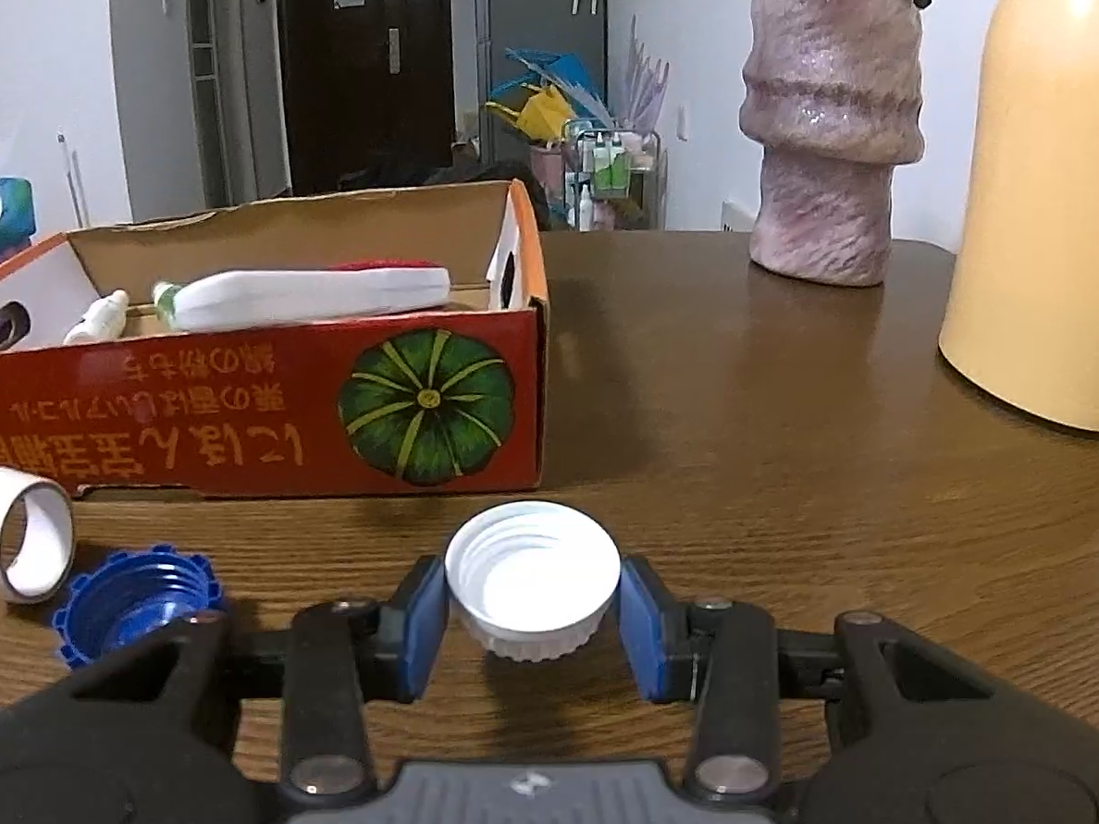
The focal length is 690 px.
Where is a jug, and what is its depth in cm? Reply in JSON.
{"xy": [1068, 266], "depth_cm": 24.8}
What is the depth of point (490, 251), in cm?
42.8
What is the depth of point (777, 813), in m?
0.05
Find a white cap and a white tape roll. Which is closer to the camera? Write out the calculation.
White cap: at (533, 571), depth ≈ 14.6 cm
White tape roll: at (45, 554), depth ≈ 19.9 cm
Depths: 14.6 < 19.9
Closer to the camera: white cap
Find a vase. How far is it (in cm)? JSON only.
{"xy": [832, 107], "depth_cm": 38.4}
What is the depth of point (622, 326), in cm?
38.5
